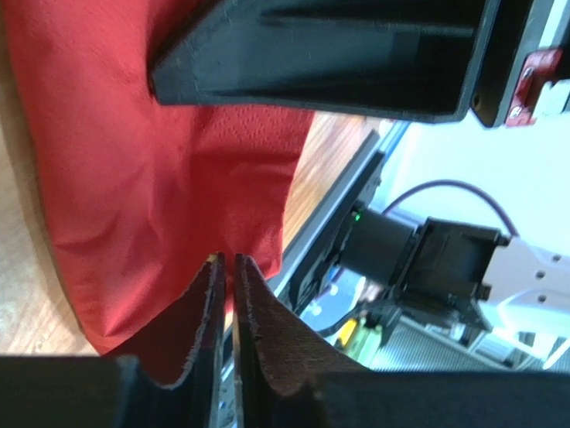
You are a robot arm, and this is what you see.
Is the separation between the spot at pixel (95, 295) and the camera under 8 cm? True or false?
false
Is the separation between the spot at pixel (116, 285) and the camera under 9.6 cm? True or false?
false
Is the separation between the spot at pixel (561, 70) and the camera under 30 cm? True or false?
true
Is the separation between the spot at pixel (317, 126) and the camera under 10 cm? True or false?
false
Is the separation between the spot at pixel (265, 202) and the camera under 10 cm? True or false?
false
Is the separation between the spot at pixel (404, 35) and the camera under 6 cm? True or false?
false
